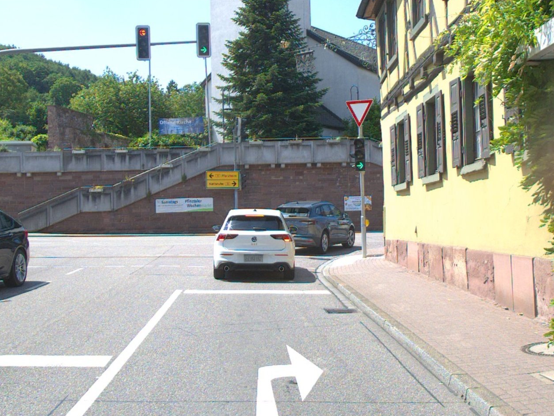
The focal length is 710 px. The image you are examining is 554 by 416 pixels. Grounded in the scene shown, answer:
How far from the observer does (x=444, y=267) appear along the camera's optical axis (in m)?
12.9

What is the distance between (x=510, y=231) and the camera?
952 centimetres

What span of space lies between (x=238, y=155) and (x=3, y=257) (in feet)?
101

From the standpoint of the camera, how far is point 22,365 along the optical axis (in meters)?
6.75

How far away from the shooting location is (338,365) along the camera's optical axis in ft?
22.7

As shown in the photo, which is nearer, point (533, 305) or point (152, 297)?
point (533, 305)

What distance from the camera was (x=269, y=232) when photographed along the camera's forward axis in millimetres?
14643

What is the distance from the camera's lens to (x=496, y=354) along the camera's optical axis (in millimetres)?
6712

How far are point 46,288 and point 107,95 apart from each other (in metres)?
50.8

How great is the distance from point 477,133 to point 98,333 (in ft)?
21.3

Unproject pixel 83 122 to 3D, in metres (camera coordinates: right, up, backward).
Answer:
(-14.97, 6.32, -55.25)

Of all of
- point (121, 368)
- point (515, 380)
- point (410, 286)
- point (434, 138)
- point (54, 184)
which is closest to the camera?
point (515, 380)

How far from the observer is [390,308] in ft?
32.9

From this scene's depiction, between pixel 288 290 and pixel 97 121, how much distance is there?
53.1m

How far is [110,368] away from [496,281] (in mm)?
5913

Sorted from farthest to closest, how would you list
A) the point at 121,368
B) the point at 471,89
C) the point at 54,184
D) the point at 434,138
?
the point at 54,184
the point at 434,138
the point at 471,89
the point at 121,368

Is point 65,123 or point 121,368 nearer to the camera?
point 121,368

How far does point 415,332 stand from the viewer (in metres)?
8.15

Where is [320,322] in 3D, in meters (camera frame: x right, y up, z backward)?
(0.58, -1.46, -9.49)

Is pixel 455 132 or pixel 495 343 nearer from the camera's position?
pixel 495 343

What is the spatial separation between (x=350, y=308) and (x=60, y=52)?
15.5 meters

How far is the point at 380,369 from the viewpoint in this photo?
672 cm

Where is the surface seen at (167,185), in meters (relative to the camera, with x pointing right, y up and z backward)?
(-6.72, 1.31, -43.54)
